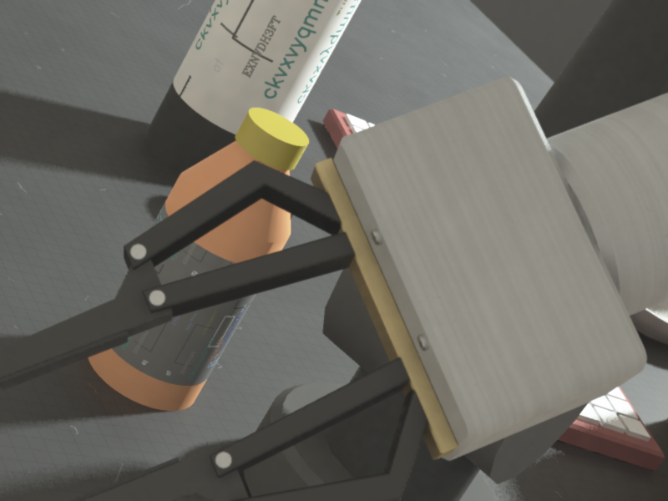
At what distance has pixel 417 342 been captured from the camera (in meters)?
0.498

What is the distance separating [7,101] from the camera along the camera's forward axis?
98.1cm

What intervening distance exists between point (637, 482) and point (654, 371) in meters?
0.181

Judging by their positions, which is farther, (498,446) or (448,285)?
(498,446)

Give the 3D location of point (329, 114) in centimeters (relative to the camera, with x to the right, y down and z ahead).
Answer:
(-0.3, -9.8, 122.1)

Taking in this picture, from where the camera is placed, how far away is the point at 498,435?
0.502 meters

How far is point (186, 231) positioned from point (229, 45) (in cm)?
49.8

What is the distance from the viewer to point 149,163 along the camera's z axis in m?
1.008

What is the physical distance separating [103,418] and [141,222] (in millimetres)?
211

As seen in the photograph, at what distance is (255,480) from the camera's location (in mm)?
742

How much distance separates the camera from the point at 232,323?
76.4 cm

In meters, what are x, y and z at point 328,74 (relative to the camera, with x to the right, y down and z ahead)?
(-0.004, -0.139, 1.338)

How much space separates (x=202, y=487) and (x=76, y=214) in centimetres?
43.8

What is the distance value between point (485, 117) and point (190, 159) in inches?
20.62

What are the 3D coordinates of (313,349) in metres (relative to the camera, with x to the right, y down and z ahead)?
(-0.011, 0.053, 0.906)

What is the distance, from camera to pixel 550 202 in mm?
498

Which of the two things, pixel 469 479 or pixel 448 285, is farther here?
pixel 469 479

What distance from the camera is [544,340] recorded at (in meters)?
0.487

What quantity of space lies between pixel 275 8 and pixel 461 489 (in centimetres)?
34.3

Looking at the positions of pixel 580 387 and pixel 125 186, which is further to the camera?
pixel 125 186

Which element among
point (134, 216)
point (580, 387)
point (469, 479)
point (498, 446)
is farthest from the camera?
point (134, 216)

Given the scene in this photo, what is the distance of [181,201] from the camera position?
0.741 metres

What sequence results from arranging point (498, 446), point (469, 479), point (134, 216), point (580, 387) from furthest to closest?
point (134, 216)
point (469, 479)
point (498, 446)
point (580, 387)
